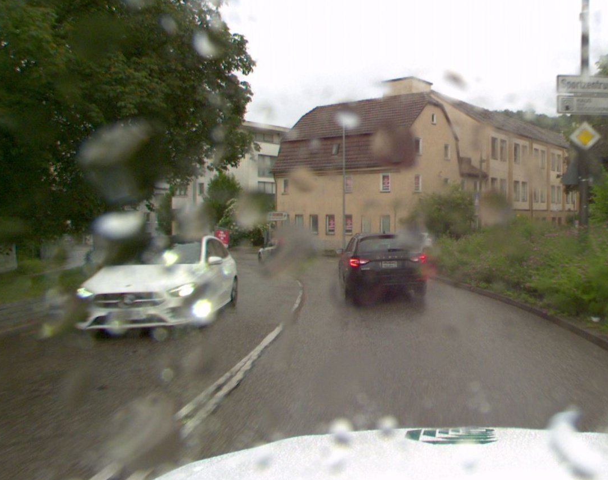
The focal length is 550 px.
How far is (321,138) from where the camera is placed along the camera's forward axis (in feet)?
147

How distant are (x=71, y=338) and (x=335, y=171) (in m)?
34.3

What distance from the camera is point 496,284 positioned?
1090cm

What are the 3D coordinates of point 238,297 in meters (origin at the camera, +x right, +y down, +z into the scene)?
(-1.27, 1.24, 12.90)

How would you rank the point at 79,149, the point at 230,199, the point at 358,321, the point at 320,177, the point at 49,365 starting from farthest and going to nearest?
the point at 230,199
the point at 320,177
the point at 79,149
the point at 358,321
the point at 49,365

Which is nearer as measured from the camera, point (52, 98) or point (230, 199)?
point (52, 98)

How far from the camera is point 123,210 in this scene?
1024 inches

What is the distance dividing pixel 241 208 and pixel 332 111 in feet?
49.5

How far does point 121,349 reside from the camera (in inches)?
367

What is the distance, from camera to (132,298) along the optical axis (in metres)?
9.43

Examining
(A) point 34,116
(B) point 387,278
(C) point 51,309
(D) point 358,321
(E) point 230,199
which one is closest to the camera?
(D) point 358,321

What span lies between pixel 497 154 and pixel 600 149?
994 inches

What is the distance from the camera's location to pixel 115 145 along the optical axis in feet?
79.0

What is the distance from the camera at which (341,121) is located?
45169 millimetres

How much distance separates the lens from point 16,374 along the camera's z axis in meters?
7.13

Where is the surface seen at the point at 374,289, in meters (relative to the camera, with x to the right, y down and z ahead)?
(1.46, 0.98, 10.89)

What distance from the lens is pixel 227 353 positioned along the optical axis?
7.21 metres

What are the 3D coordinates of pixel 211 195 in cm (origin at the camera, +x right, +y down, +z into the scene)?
(-863, -459, 6003)

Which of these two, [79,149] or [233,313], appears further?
[79,149]

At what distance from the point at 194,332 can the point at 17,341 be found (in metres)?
2.47

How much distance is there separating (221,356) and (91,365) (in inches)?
116

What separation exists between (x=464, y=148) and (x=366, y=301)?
40783 mm

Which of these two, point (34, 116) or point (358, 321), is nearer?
point (358, 321)
